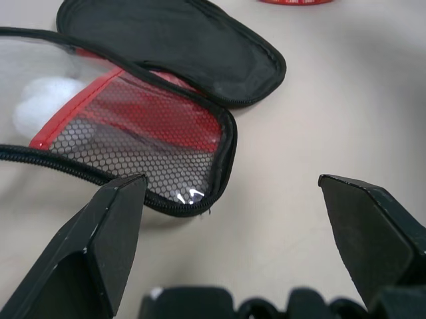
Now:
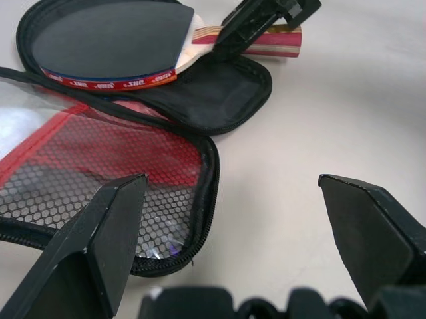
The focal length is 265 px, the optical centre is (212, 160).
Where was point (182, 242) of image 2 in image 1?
[203, 194]
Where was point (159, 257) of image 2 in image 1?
[184, 202]
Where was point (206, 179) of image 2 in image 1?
[224, 146]
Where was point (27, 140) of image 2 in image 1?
[75, 97]
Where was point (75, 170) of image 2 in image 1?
[115, 127]
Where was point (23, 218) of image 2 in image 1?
[77, 160]
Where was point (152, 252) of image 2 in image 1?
[178, 198]
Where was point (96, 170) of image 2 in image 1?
[133, 128]
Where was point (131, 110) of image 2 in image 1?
[162, 79]
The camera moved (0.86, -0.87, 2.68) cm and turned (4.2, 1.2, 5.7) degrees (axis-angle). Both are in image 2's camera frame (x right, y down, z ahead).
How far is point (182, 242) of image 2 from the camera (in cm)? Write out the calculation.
Match in image 1: (203, 194)
Lens distortion: small
With the camera's turn undone = (203, 194) rotated by (-4.2, -1.2, -5.7) degrees = (202, 215)
Shift in y = 215 - 242 = -27 px
Pixels from centre = 215 - 160 = 55 px
Depth = (focal length · move down - pixels from centre · move ahead) / shift = (265 · (-0.87) - 55 · 2.68) / (-27) = (-230.55 - 147.4) / (-27) = -377.95 / (-27) = 14.0 cm
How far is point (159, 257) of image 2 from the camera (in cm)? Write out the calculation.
Match in image 1: (184, 202)
Lens distortion: small
With the camera's turn undone = (184, 202) rotated by (-4.2, -1.2, -5.7) degrees = (183, 225)
Shift in y = 225 - 257 = -32 px
Pixels from centre = 225 - 160 = 65 px
Depth = (focal length · move down - pixels from centre · move ahead) / shift = (265 · (-0.87) - 65 · 2.68) / (-32) = (-230.55 - 174.2) / (-32) = -404.75 / (-32) = 12.6 cm
